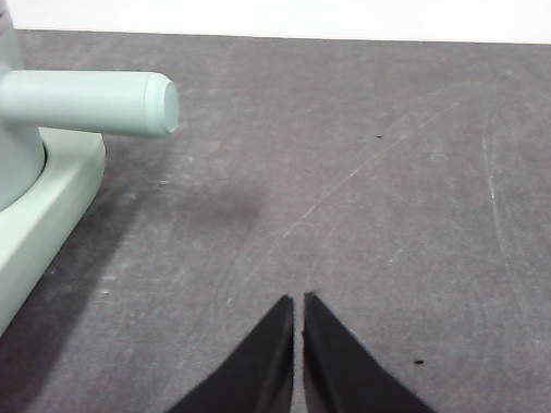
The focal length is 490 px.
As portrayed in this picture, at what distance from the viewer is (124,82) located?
9.09 inches

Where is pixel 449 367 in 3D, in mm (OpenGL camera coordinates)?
(87, -80, -245)

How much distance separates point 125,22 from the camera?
68.6 cm

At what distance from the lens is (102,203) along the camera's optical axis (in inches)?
14.11

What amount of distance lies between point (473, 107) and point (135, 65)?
0.383 metres

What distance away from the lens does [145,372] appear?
9.61 inches

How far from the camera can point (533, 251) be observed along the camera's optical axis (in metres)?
0.315

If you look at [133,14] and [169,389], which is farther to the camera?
[133,14]

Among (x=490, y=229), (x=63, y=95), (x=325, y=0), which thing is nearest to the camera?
(x=63, y=95)

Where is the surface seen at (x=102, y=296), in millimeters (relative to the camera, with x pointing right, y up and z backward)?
(-97, -51, -284)

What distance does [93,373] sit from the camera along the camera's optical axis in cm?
24.4

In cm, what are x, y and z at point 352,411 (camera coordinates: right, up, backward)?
(1.1, -3.0, -7.3)

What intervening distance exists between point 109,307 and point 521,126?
396 millimetres

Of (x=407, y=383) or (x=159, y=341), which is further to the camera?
(x=159, y=341)

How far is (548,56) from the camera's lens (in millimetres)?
624

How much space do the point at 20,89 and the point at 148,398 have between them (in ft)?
0.513

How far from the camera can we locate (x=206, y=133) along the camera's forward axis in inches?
17.63

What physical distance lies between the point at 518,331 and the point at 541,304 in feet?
0.096

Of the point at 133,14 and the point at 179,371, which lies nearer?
the point at 179,371

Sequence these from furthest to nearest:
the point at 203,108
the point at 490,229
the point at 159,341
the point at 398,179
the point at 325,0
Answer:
the point at 325,0 > the point at 203,108 > the point at 398,179 > the point at 490,229 > the point at 159,341

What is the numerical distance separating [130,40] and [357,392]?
66.2 centimetres

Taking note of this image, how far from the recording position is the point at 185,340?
0.260 meters

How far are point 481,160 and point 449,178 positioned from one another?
0.044m
